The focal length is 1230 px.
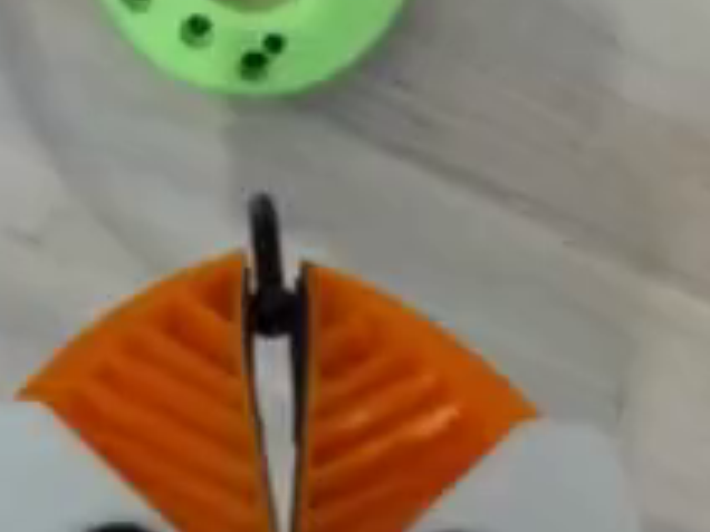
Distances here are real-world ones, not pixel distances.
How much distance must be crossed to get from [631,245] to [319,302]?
23.6 cm

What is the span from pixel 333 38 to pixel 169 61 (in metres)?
0.046

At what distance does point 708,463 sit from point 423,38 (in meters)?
0.183

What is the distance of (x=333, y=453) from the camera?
0.167m

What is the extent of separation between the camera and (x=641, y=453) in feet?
1.415

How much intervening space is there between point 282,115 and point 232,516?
22.9cm

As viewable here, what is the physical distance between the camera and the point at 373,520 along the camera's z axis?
0.158 meters

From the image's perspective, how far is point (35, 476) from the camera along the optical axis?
0.148 metres

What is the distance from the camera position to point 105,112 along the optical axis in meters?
0.366

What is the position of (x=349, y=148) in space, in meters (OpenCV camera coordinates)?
(-0.002, -0.036, 0.377)

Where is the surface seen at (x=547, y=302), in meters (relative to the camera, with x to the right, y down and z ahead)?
(0.062, 0.012, 0.404)

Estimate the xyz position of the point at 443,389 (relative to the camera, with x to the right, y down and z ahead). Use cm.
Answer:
(1.2, 1.7, 17.2)

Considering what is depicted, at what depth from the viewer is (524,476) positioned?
15.2 cm

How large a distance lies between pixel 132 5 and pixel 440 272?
0.132 meters

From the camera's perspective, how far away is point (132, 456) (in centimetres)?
16.2

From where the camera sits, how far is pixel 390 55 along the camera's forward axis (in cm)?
36.5

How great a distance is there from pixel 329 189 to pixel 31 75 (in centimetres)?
9.7

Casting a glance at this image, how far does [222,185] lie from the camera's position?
379mm
